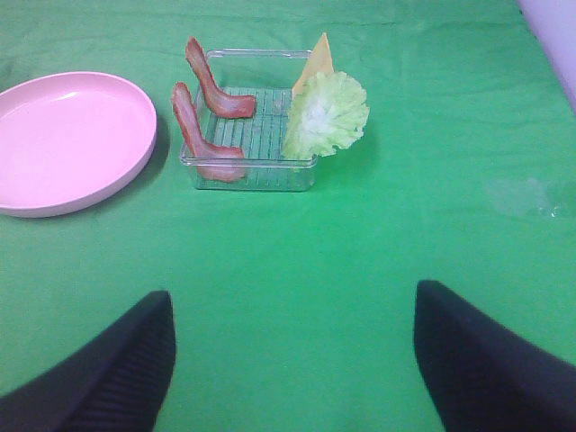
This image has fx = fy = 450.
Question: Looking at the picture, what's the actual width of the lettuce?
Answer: 85 mm

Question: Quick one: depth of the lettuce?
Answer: 446 mm

